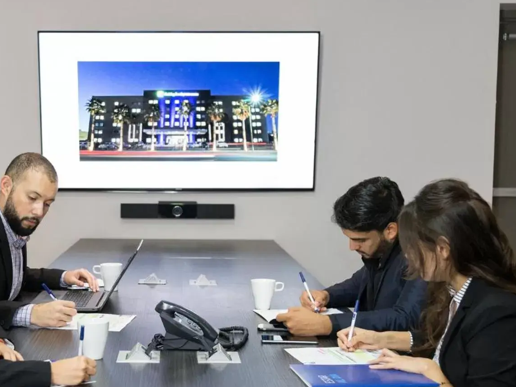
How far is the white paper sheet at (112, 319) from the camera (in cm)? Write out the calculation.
Edge pixels: (56, 328), (135, 315)
True size parallel to the image plane ~ 24.4 cm
Size in the image = sqrt((135 - 56)**2 + (328 - 315)**2) = 80 px
Focal length ~ 730 px
Depth = focal length * true size / size in the image = 730 * 24.4 / 80 = 222.7 cm
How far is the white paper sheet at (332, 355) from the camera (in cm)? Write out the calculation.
Edge pixels: (286, 352), (380, 352)
True size parallel to the image plane ~ 24.0 cm
Size in the image = 380 - 286 = 94 px
Depth = focal length * true size / size in the image = 730 * 24.0 / 94 = 186.4 cm
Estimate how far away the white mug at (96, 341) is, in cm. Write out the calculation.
Edge pixels: (94, 317), (94, 360)
True size parallel to the image plane ~ 10.5 cm
Size in the image = 360 - 317 = 43 px
Depth = focal length * true size / size in the image = 730 * 10.5 / 43 = 178.3 cm
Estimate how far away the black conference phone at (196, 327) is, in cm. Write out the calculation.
Edge pixels: (154, 310), (247, 341)
True size parallel to the image plane ~ 25.2 cm
Size in the image = sqrt((247 - 154)**2 + (341 - 310)**2) = 98 px
Depth = focal length * true size / size in the image = 730 * 25.2 / 98 = 187.7 cm
